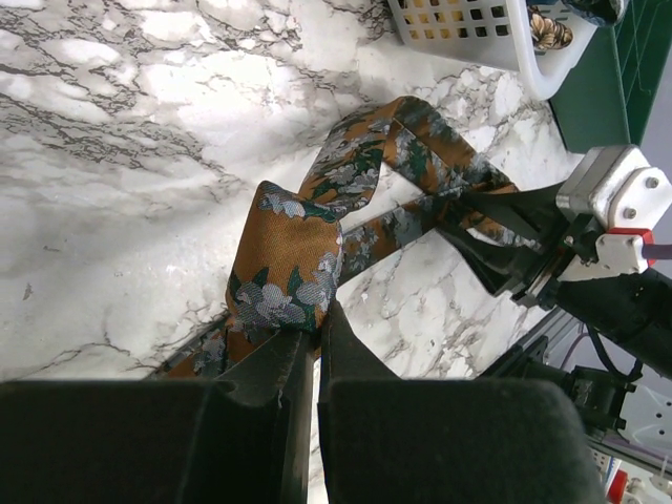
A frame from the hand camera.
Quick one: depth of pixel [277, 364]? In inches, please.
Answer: 3
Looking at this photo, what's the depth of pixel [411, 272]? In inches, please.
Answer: 14
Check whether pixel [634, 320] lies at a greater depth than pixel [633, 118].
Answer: no
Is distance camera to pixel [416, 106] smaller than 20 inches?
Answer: yes
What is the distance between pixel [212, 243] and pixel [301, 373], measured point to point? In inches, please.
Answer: 6
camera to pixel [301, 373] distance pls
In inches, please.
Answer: 3
